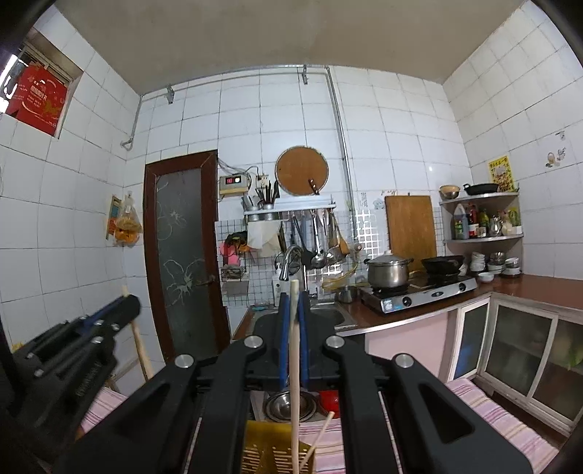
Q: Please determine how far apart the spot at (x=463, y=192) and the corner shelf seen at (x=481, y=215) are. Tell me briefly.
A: Close to 0.25 metres.
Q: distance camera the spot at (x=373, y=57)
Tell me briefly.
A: Approximately 1.42 metres.
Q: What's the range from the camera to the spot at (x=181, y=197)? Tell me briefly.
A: Approximately 1.54 metres.
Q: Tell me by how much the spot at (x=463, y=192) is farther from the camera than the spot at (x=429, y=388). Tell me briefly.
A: Just about 1.38 metres.
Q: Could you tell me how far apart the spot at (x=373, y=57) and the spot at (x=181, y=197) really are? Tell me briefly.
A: Close to 2.01 metres.
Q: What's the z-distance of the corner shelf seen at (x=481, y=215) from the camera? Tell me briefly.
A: Close to 1.34 metres.
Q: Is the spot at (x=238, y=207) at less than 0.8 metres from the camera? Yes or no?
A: No
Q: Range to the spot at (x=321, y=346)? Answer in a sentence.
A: It's roughly 0.08 metres from the lens.
